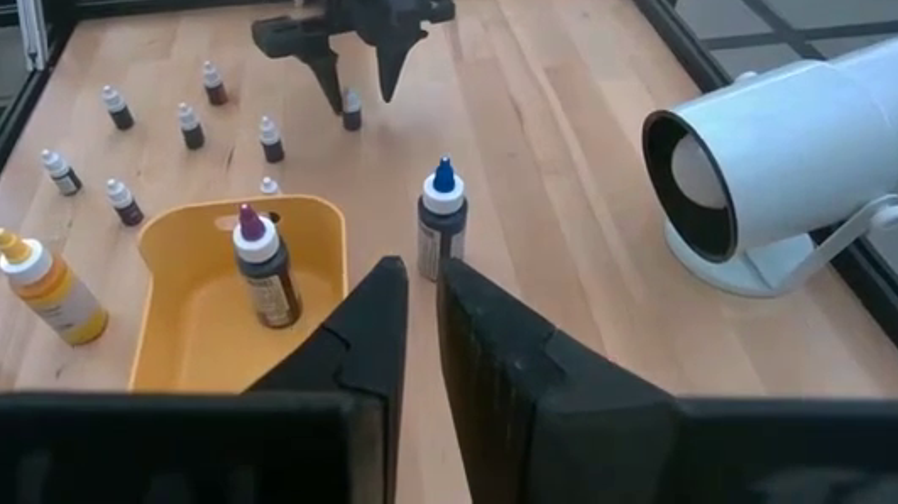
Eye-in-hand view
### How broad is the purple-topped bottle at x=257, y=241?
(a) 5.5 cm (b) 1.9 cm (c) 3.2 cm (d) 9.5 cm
c

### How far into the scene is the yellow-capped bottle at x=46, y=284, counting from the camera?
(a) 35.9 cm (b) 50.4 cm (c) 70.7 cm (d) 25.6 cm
a

